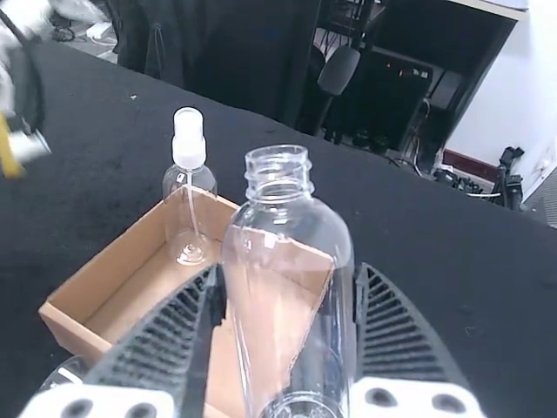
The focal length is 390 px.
Question: How far away from the viewer does point column 40, row 293 sit? Measure in centimeters. Return JSON.
Answer: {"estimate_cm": 29.4}

Question: Find the distance between point column 231, row 144 and the camera. Measure in centimeters. Return JSON.
Answer: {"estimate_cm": 44.1}

Question: How much is the distance from point column 231, row 144 to point column 40, row 293? Measure in centimeters. Return JSON.
Answer: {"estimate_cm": 23.6}

Question: So how far away from us is point column 187, row 291 in this picture? Measure in centimeters. Return JSON.
Answer: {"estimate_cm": 11.5}

Question: What is the depth value of point column 542, row 145? Measure in centimeters. Return JSON.
Answer: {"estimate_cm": 138.0}

Question: Q: distance between point column 479, row 152 and point column 298, row 380? Measure in centimeters. Return JSON.
Answer: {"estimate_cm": 178.6}

